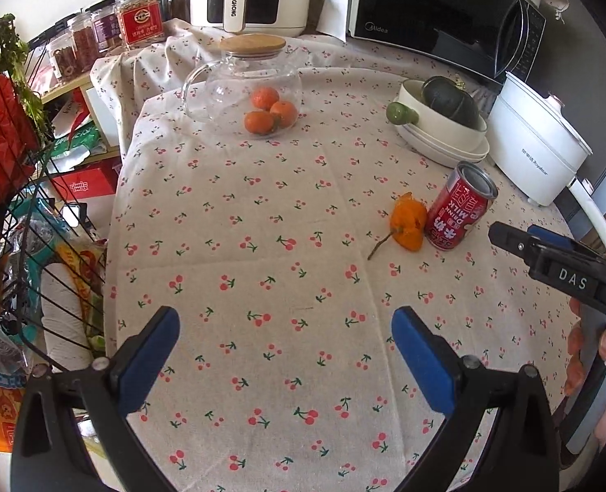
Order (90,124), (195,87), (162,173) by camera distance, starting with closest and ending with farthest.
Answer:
(162,173) < (195,87) < (90,124)

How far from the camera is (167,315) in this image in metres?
0.091

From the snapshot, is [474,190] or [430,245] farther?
[430,245]

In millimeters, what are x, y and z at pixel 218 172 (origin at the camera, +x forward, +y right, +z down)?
(266, -95, -83)

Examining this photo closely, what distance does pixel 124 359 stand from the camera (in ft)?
0.202

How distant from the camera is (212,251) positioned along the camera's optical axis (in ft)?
0.709

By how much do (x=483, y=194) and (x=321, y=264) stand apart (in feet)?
0.531

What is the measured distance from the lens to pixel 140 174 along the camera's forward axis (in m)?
0.253

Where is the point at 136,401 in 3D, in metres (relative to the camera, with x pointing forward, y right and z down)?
(0.058, -0.053, 0.052)

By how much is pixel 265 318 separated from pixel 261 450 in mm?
107

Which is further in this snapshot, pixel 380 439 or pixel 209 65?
pixel 209 65

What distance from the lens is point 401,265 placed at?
0.231m

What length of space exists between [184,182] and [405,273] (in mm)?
251

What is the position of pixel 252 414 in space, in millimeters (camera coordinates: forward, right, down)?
(152, -34, 123)

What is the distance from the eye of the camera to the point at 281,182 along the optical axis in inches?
10.61

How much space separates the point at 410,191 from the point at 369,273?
0.131 m

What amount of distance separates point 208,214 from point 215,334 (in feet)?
0.387

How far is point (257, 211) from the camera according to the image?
9.68 inches

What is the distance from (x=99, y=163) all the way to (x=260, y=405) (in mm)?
768

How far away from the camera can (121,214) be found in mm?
229

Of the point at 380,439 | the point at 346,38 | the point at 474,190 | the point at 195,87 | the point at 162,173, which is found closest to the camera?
the point at 380,439

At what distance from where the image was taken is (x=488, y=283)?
22.8cm

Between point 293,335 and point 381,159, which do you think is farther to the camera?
point 381,159
